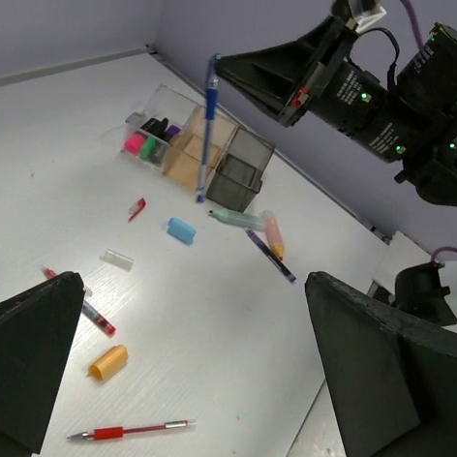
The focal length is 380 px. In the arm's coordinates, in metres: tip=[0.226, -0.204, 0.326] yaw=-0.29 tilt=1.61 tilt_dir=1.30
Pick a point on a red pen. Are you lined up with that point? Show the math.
Red pen: pixel (106, 433)
Going straight down, the gripper lands at: (93, 453)
Gap right in the image ~ 0.009 m
Gap up in the image ~ 0.016 m
Image right, in the arm's axes = (cos(yaw), sin(yaw)) = (cos(-0.29), sin(-0.29)) = (0.958, -0.286)
Image up, in the arm's axes = (-sin(yaw), cos(yaw)) = (0.286, 0.958)
Move = gap right * image right + gap up * image up = 0.009 * (0.958, -0.286) + 0.016 * (0.286, 0.958) = (0.013, 0.013) m
New position = tip + move = (0.226, -0.204) + (0.013, 0.013) = (0.239, -0.191) m
Length of the move = sqrt(0.013**2 + 0.013**2) = 0.018 m
Lined up (within 0.02 m)? 0.018 < 0.02, so yes
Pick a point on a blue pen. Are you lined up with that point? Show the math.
Blue pen: pixel (212, 79)
Going straight down, the gripper lands at: (93, 453)
Gap right in the image ~ 0.032 m
Gap up in the image ~ 0.301 m
Image right, in the arm's axes = (cos(yaw), sin(yaw)) = (cos(-0.29), sin(-0.29)) = (0.958, -0.286)
Image up, in the arm's axes = (-sin(yaw), cos(yaw)) = (0.286, 0.958)
Move = gap right * image right + gap up * image up = 0.032 * (0.958, -0.286) + 0.301 * (0.286, 0.958) = (0.117, 0.279) m
New position = tip + move = (0.226, -0.204) + (0.117, 0.279) = (0.343, 0.075) m
Length of the move = sqrt(0.117**2 + 0.279**2) = 0.303 m
Lined up (within 0.02 m)? 0.303 >= 0.02, so no
